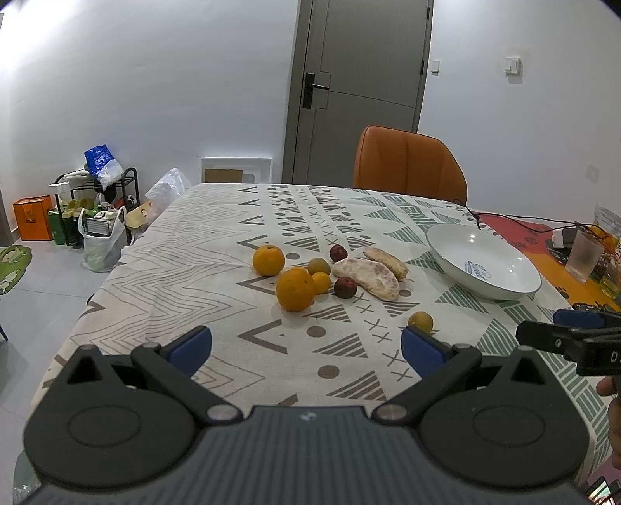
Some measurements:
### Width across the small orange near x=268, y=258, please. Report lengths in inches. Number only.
1.5

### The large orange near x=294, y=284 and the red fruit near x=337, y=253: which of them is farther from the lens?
red fruit

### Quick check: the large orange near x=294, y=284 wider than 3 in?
No.

